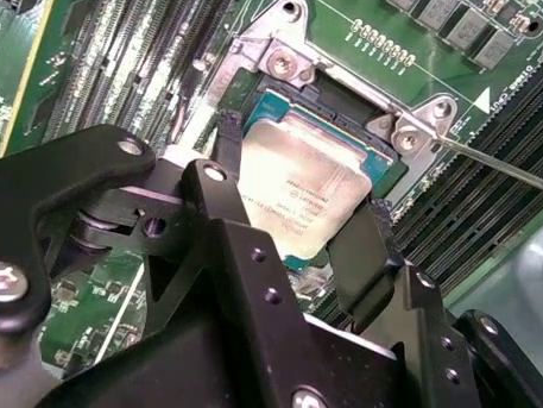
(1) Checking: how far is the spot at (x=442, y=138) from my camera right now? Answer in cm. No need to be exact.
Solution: ~15 cm
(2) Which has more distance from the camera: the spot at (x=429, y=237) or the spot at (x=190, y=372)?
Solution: the spot at (x=429, y=237)
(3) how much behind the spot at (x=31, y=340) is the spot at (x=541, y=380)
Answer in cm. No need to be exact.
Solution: ~4 cm
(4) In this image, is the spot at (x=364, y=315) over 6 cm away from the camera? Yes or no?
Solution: yes
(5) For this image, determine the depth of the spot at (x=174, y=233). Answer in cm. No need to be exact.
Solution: ~11 cm
